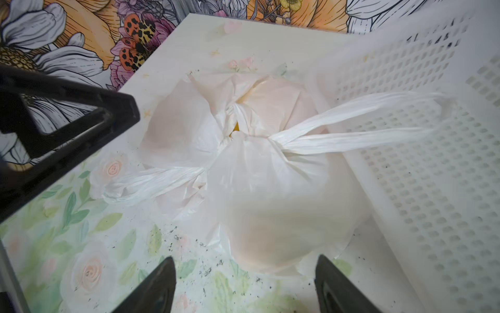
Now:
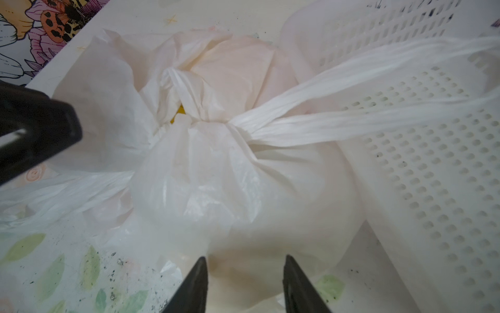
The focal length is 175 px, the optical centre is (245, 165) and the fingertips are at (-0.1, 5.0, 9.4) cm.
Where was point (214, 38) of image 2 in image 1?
[257, 79]
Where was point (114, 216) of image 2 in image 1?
[181, 199]
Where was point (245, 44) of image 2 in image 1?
[280, 85]
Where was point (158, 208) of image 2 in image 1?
[226, 188]
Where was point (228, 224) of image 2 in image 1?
[269, 197]
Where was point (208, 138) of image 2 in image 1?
[257, 147]
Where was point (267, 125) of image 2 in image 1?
[294, 140]
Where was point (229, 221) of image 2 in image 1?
[270, 195]
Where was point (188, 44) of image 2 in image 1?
[241, 84]
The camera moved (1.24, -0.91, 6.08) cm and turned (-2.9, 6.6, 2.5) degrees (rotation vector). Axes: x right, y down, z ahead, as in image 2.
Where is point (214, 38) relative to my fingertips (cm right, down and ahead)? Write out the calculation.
Match in image 1: (257, 79)
Lens distortion: small
Corrected for the turn = (257, 79) rotated by (2.9, -6.6, -2.5) degrees = (233, 68)
Parallax in y = 68 − 38 = 30 px
Pixels from centre = 68 − 165 = -97 px
Depth = (focal length × move down − pixels from centre × move ahead) / parallax = (175 × (-0.91) − (-97) × 6.08) / 30 = (-159.25 − (-589.76)) / 30 = 430.51 / 30 = 14.4 cm
Right of the camera ≈ -2.5 cm
Down from the camera ≈ -9.8 cm
From the fingertips = (right, down, depth) − fingertips = (-2.5, -9.8, 14.4) − (-0.1, 5.0, 9.4) = (-2.4, -14.8, 5.0) cm
Would closing now pinch that exact spot? no
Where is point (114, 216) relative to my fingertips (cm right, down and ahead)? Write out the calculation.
Match in image 1: (181, 199)
Lens distortion: small
Corrected for the turn = (181, 199) rotated by (2.9, -6.6, -2.5) degrees = (159, 195)
Parallax in x = 159 − 114 = 45 px
Pixels from centre = 159 − 245 = -86 px
Depth = (focal length × move right − pixels from centre × move ahead) / parallax = (175 × 1.24 − (-86) × 6.08) / 45 = (217 − (-522.88)) / 45 = 739.88 / 45 = 16.4 cm
Right of the camera ≈ -12.2 cm
Down from the camera ≈ 4.4 cm
From the fingertips = (right, down, depth) − fingertips = (-12.2, 4.4, 16.4) − (-0.1, 5.0, 9.4) = (-12.1, -0.6, 7.0) cm
Would closing now pinch that exact spot? no
